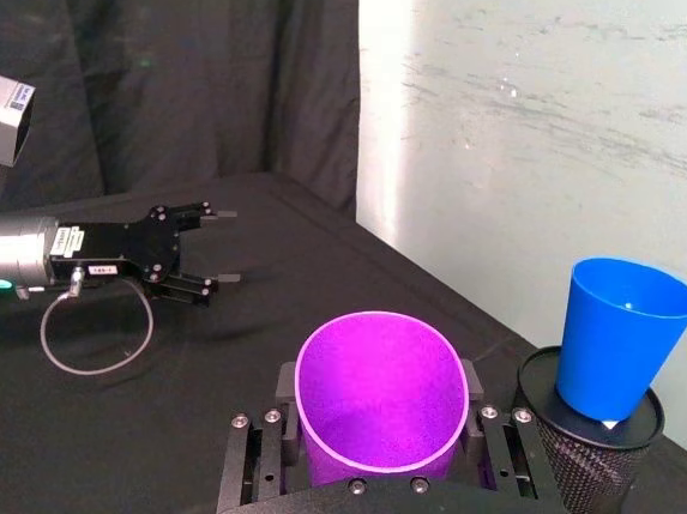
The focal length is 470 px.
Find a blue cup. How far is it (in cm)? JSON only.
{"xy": [610, 337], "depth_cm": 24.7}
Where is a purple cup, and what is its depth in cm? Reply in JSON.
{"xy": [381, 387], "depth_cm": 17.0}
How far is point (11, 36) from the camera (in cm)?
63.8
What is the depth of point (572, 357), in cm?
27.3
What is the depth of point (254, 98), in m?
0.859
